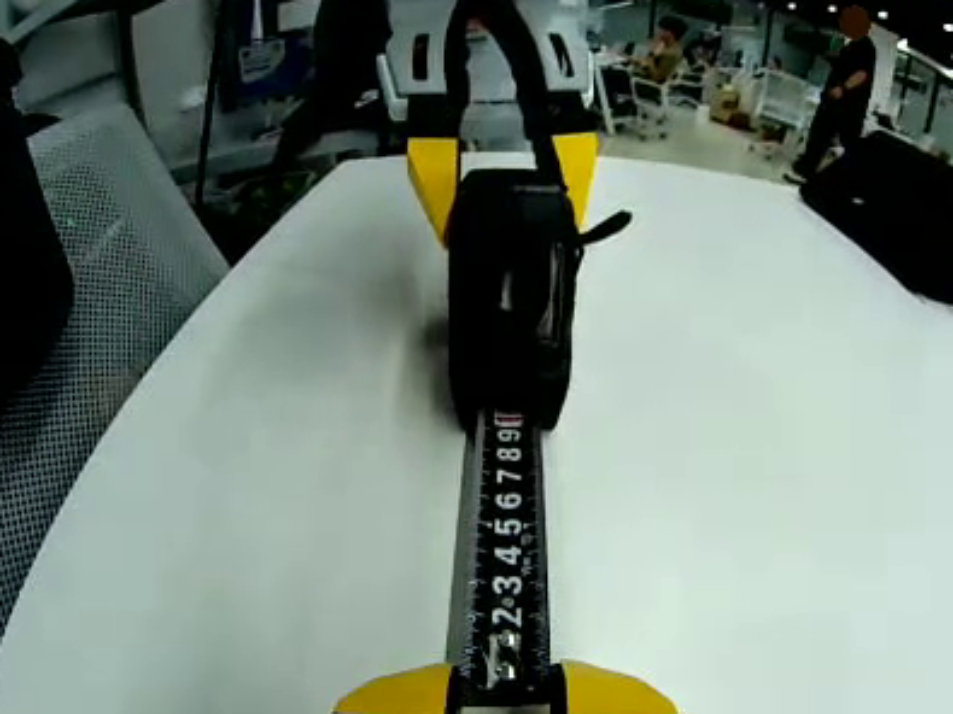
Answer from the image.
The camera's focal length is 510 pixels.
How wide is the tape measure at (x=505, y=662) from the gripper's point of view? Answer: 2.4cm
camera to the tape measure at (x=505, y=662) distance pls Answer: 12.0cm
